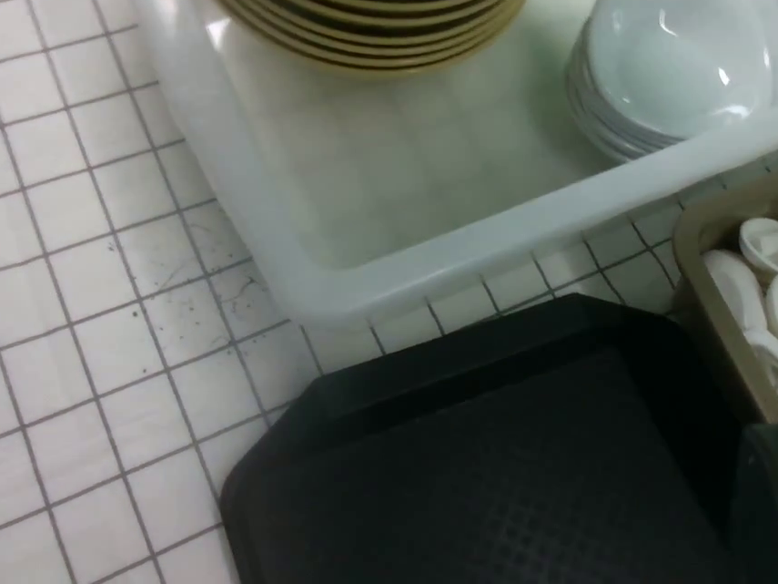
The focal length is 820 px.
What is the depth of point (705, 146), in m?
0.44
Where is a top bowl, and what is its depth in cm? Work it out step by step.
Pixel: (680, 58)
Endpoints: (588, 57), (769, 57)
Apparent size = 769 − 588 = 181 px
Real size ≈ 12.5 cm
Distance = focal length × real size ÷ apparent size = 820 × 12.5 ÷ 181 = 56.6 cm
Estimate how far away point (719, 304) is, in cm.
47.0
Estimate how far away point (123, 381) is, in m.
0.48
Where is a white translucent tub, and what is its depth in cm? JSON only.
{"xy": [396, 186], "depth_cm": 56.2}
